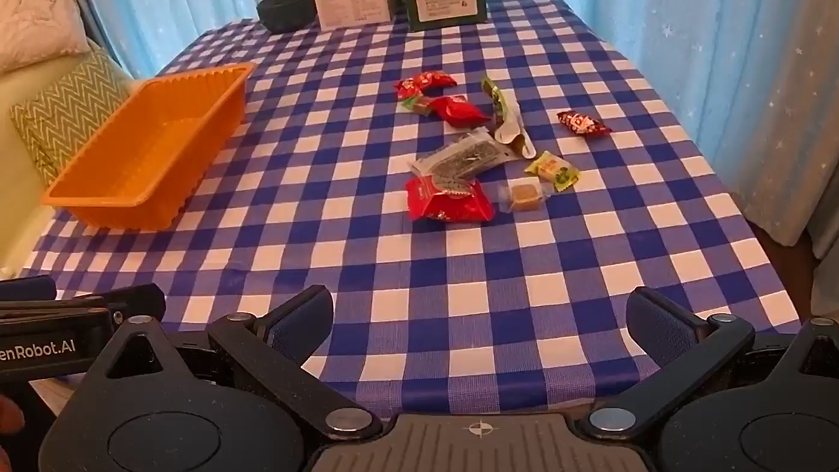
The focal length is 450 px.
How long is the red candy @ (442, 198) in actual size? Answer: 2.5 inches
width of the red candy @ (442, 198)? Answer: 1.3 inches
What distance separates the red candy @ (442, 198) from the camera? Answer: 13.6 inches
